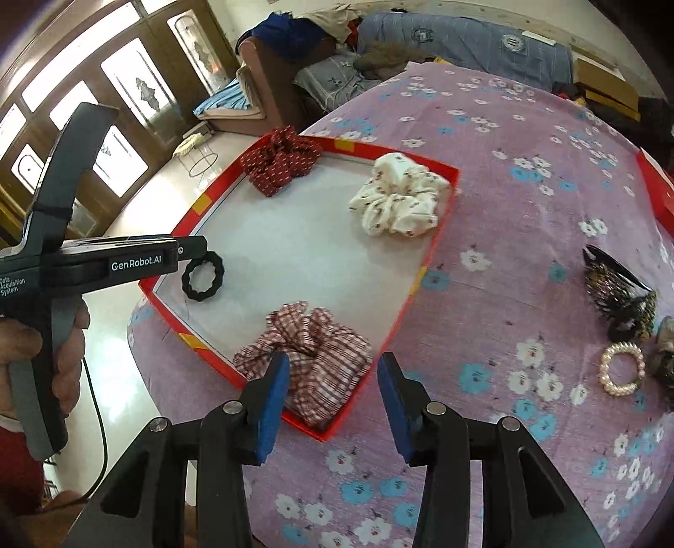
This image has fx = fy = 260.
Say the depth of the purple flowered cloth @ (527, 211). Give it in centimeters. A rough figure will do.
approximately 21 cm
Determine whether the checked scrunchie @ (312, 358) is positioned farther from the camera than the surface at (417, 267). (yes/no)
no
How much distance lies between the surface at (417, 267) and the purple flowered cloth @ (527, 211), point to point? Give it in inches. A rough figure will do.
approximately 6 in
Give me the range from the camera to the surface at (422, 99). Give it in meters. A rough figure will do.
approximately 0.34 m
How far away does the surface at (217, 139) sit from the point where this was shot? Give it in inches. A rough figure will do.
approximately 89 in
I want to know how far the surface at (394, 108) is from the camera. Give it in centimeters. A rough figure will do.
approximately 34 cm
